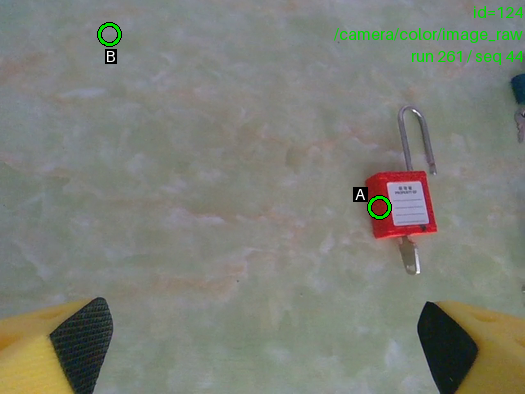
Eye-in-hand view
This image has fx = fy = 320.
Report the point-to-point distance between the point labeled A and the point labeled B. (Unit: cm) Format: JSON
{"result_cm": 23.1}
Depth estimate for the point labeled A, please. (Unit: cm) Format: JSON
{"result_cm": 22.6}
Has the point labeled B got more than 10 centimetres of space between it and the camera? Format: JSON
{"result": true}
